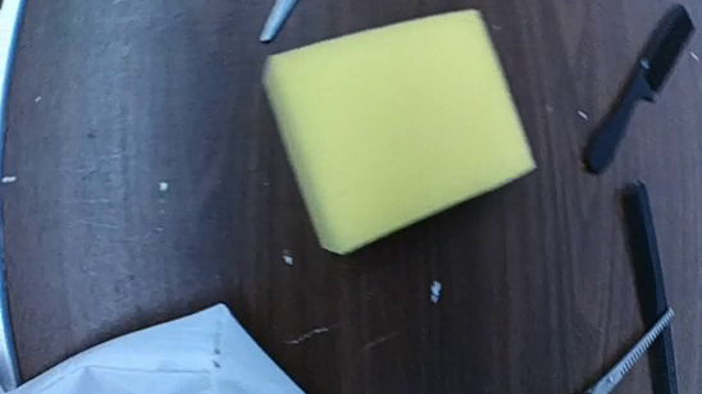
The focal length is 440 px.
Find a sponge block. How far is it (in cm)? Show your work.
Position in the image: (400, 124)
Opposite edges: (366, 31), (431, 214)
Size in the image = √((431 - 366)² + (214 - 31)²) = 194 px
True size ≈ 6.8 cm
Distance from the camera = focal length × true size / size in the image = 440 × 6.8 / 194 = 15.4 cm
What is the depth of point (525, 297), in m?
0.203
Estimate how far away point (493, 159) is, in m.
0.160
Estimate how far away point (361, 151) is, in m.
0.141
